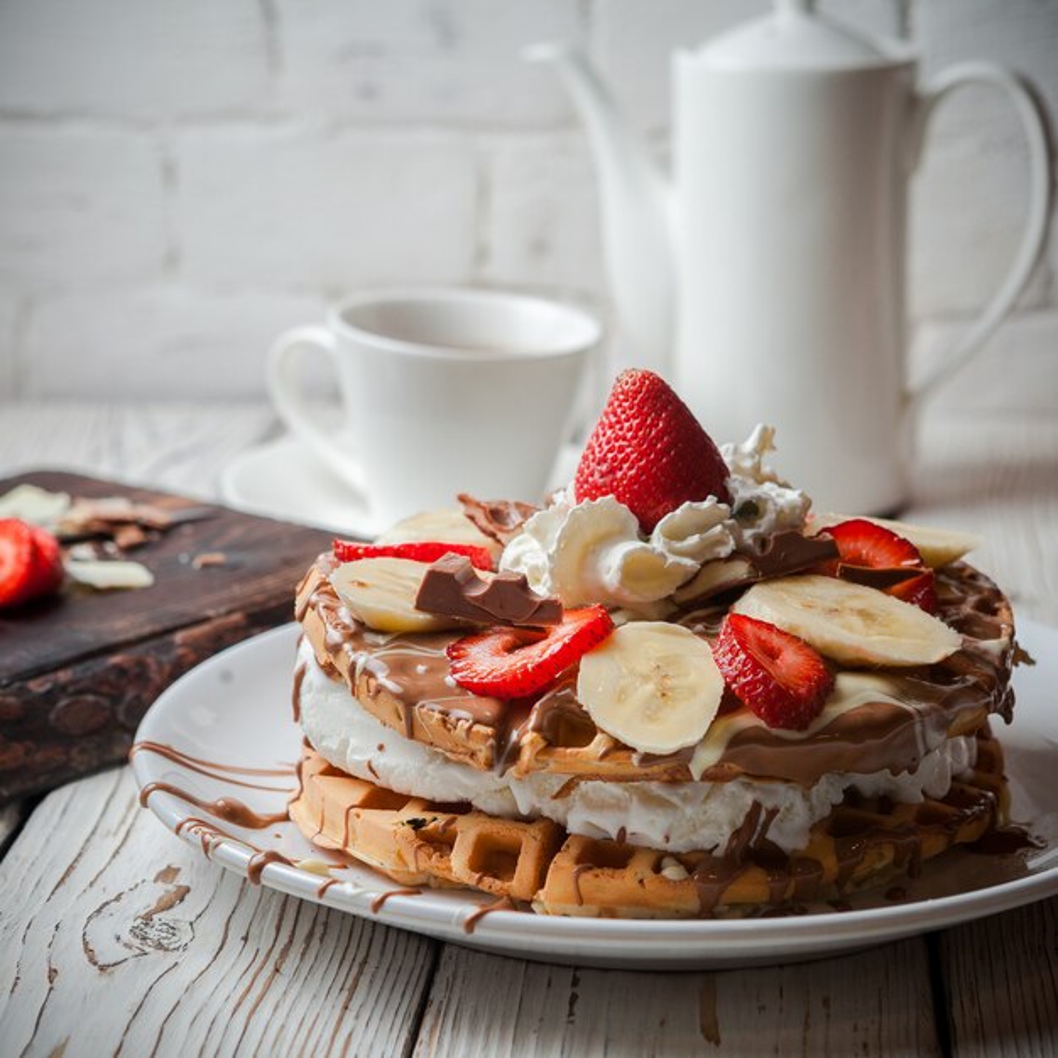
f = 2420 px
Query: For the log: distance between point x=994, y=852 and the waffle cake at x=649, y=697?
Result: I get 10.5 cm.
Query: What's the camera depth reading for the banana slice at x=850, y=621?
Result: Maybe 57.7 cm.
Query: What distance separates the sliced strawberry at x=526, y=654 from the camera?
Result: 56.3 cm, roughly.
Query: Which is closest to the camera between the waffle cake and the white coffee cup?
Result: Looks like the waffle cake.
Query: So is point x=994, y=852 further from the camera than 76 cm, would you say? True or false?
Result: False.
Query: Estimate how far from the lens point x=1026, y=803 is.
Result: Around 62.0 cm.
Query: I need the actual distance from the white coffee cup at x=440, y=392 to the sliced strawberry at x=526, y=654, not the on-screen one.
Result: I get 31.8 cm.
